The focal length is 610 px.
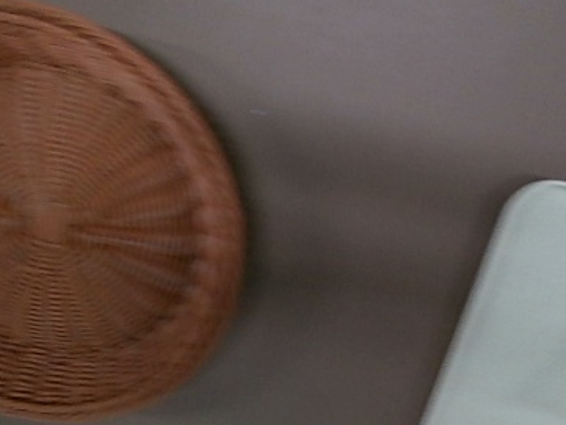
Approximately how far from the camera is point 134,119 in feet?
1.450

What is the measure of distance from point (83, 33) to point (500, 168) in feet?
0.931

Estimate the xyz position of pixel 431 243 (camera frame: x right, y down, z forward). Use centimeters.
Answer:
(11.2, 2.3, 44.7)

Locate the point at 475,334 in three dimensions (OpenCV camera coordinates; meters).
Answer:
(0.151, 0.096, 0.458)

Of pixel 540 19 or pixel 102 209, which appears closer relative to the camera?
pixel 540 19

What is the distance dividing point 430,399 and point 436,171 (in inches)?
7.45

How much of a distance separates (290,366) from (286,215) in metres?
0.127

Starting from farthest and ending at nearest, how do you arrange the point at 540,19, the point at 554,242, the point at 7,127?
the point at 7,127, the point at 554,242, the point at 540,19

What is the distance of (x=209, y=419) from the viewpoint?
514 mm

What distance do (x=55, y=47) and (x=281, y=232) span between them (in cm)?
18.9

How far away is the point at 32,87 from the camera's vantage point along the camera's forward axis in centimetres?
44.8

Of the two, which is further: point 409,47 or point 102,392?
point 102,392

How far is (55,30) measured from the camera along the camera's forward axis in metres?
0.390

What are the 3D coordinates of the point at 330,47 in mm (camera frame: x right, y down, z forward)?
(33, -110, 424)

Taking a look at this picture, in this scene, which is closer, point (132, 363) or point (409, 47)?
point (409, 47)

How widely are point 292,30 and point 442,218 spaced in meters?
0.168

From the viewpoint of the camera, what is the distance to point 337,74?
427 mm

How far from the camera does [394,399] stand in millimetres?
485

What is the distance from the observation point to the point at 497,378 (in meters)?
0.464

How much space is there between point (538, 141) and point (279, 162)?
7.25 inches

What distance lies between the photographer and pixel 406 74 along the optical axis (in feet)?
1.379

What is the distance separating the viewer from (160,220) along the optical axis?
45.8 cm

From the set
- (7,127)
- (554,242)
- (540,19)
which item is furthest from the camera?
(7,127)
